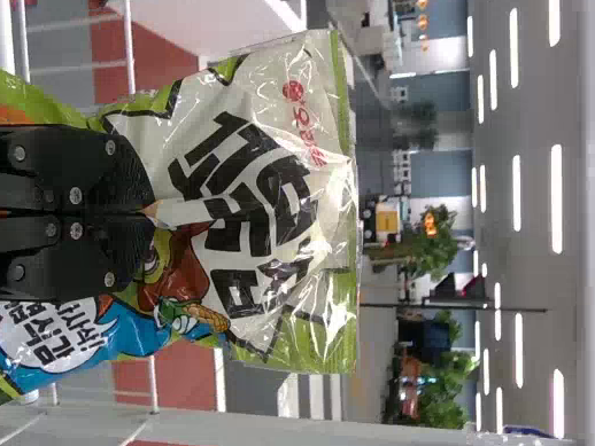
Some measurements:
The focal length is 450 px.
Could you check if the point at column 407, row 399 is closer to the camera than 6 m? Answer yes or no. no
Would you say the point at column 408, row 287 or the point at column 540, row 141 is farther from the camera? the point at column 408, row 287
dist the point at column 83, row 158 to the point at column 443, row 5 in m? about 8.25 m
